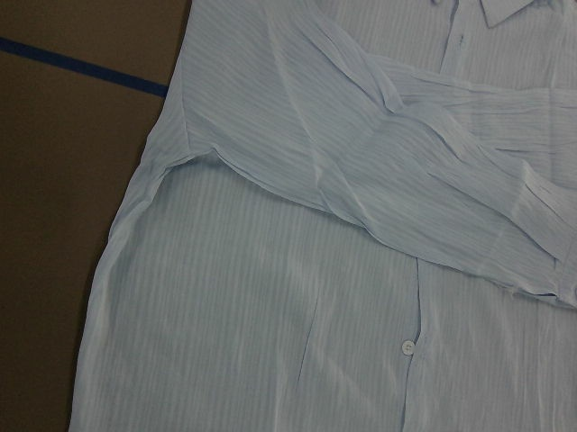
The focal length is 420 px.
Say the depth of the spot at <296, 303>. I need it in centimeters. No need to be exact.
The spot at <296, 303> sits about 34cm away.
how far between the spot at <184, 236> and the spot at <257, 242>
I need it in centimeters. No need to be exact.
They're about 6cm apart.
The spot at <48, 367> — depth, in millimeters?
The spot at <48, 367> sits about 290mm away.
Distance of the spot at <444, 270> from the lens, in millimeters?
I'd estimate 378mm.
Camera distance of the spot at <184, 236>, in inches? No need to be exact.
Somewhere near 13in.
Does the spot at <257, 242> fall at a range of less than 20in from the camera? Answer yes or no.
Yes.
